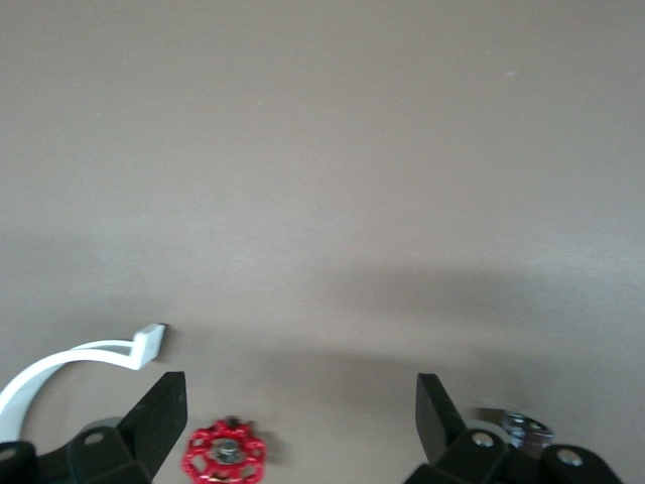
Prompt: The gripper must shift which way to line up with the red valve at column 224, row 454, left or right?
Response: left

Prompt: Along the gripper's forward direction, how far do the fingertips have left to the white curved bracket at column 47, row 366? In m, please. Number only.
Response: 0.093

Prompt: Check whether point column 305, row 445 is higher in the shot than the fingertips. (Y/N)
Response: N.

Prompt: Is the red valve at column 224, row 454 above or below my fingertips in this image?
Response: Below.

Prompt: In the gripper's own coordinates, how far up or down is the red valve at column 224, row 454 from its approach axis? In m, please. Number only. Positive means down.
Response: 0.072

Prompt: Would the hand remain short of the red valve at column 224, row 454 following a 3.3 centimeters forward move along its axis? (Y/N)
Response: Y.

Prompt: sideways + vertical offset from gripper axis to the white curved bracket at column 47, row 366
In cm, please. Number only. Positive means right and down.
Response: -17.6, 2.7

